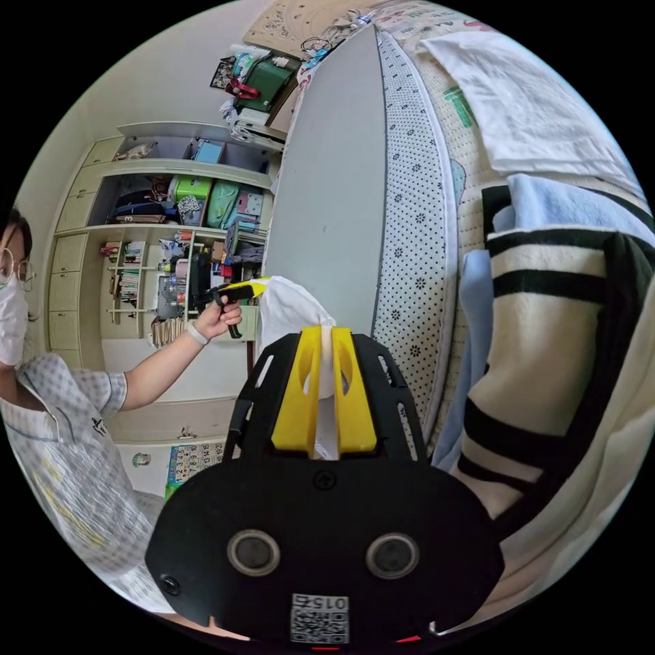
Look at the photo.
1. What is the depth value of the spot at (184, 205)?
I'd estimate 7ft.
2. What is the distance between the camera and the spot at (175, 299)?
Depth: 9ft.
3. What is the distance between the camera and the spot at (267, 181)?
The depth is 9ft.
4. What is the distance between the spot at (175, 299) and the spot at (253, 250), measured point to point?
My estimate is 5ft.
5. How far off is the spot at (205, 209) from whoever took this picture?
Estimated at 8ft.
